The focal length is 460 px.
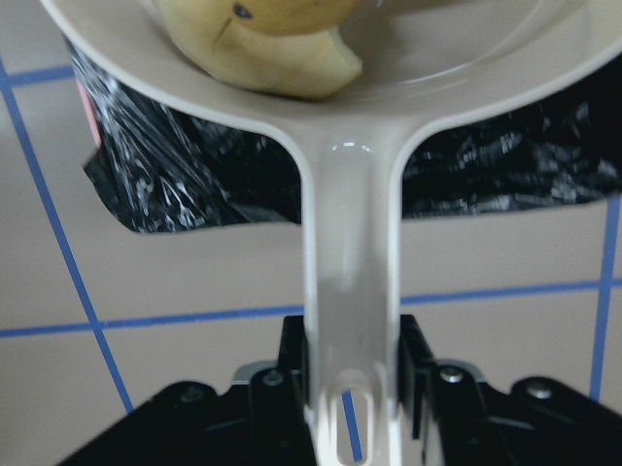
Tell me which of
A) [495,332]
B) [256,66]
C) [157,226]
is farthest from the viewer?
[495,332]

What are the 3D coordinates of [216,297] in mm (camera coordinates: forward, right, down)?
(425, -96, 61)

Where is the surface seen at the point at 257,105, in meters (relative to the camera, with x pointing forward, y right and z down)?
(0.160, -0.022, -0.045)

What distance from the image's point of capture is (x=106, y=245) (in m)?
0.41

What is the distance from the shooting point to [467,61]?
0.18 metres

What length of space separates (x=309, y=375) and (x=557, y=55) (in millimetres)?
135

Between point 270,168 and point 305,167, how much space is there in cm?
13.9

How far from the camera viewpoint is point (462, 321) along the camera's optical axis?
1.365 ft

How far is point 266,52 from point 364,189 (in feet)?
0.20

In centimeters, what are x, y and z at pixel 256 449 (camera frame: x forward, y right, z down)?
(7.9, -1.1, 3.8)

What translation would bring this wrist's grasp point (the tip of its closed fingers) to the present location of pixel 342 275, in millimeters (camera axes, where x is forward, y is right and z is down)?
(-14, -4, -25)

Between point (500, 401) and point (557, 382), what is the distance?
1.6 centimetres

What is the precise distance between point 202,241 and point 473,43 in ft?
0.95

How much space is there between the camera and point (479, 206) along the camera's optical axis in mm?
261

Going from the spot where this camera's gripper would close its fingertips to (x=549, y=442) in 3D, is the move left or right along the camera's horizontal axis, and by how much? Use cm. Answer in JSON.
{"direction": "right", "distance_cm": 3.8}

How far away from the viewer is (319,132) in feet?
0.48

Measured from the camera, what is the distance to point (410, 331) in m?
0.14

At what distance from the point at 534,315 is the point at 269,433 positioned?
1.264ft

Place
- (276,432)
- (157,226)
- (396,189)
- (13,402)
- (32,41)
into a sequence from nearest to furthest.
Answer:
(276,432) → (396,189) → (157,226) → (32,41) → (13,402)

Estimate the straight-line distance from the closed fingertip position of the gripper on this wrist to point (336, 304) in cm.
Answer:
2.1

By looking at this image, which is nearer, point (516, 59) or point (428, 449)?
point (428, 449)

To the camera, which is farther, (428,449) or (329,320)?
(329,320)

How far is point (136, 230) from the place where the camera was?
0.28 m

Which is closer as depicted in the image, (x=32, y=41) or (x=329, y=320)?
(x=329, y=320)

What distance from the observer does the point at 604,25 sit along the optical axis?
147 millimetres

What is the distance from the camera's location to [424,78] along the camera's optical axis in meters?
0.18

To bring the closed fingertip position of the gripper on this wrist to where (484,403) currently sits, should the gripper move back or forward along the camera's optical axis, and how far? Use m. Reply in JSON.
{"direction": "back", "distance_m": 0.060}
